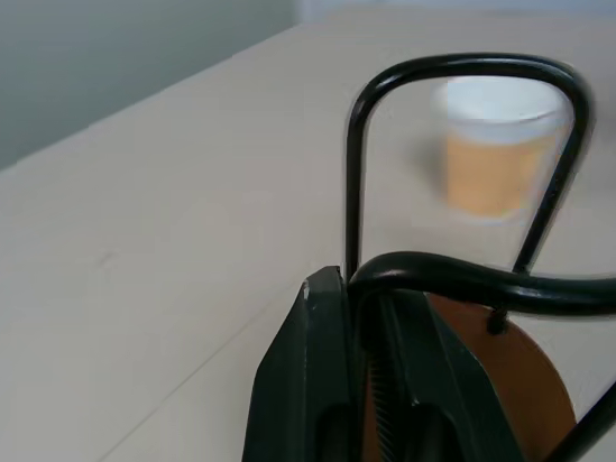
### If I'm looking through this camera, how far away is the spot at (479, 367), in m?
0.065 metres

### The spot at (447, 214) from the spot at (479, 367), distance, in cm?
26.8 centimetres

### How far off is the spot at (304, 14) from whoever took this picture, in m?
0.912 metres

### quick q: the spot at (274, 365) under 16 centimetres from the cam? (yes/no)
yes

